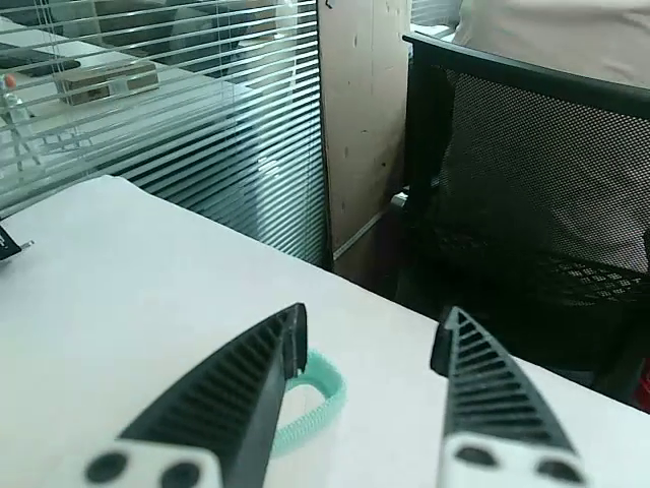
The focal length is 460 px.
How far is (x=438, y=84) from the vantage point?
0.62 meters

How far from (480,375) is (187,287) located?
0.45 metres

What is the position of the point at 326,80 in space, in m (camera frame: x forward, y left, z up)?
(0.956, 0.019, 0.341)

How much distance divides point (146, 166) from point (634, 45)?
2.399 feet

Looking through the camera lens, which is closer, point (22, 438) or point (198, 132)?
point (22, 438)

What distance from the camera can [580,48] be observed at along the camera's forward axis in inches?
24.20

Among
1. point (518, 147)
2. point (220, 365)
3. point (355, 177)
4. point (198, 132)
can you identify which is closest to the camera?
point (220, 365)

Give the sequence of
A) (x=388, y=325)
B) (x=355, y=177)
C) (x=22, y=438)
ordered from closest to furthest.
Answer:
1. (x=22, y=438)
2. (x=388, y=325)
3. (x=355, y=177)

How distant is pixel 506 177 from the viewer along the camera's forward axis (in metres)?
0.67

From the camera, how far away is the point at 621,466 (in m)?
0.37

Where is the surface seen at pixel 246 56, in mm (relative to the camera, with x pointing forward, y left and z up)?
(856, 166, 350)

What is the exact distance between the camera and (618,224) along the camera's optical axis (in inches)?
24.22

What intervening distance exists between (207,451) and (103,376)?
1.298 ft

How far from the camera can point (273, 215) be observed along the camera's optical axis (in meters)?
1.03

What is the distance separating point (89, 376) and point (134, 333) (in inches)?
2.18

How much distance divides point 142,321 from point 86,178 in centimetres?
33.7

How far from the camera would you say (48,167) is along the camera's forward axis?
2.115 ft

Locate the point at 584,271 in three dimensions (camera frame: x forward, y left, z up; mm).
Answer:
(634, -343, -38)

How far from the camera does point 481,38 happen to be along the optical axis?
2.300ft

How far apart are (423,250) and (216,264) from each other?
1.187 ft

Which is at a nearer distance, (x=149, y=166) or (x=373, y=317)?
(x=373, y=317)

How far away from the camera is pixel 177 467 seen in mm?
74
